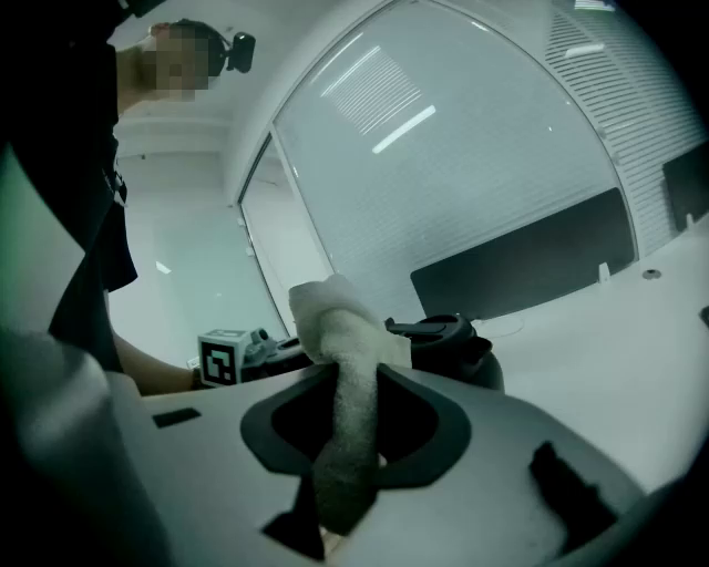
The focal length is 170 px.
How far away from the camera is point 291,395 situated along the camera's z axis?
0.062 m

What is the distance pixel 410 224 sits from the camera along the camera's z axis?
583 mm

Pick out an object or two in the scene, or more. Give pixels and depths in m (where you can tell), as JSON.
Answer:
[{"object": "kettle", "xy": [456, 341]}, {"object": "cloth", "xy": [341, 331], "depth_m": 0.104}]

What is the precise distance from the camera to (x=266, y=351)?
20.2cm

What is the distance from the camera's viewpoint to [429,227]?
550mm

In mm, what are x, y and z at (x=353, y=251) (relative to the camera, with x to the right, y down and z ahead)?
(-15, -147, 762)

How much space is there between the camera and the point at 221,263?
130.6 cm

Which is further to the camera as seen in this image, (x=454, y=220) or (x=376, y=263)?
(x=376, y=263)

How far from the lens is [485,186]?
0.403m

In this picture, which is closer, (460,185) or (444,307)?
(460,185)

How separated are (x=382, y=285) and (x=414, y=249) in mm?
210

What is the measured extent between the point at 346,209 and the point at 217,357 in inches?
28.23

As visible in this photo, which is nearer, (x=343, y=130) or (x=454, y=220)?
(x=454, y=220)

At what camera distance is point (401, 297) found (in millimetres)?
692

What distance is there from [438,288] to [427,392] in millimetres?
552

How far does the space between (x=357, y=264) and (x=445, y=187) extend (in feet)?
1.564

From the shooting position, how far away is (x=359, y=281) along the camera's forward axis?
0.793 m

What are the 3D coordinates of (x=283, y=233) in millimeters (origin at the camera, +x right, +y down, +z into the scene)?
(-683, -468, 1432)
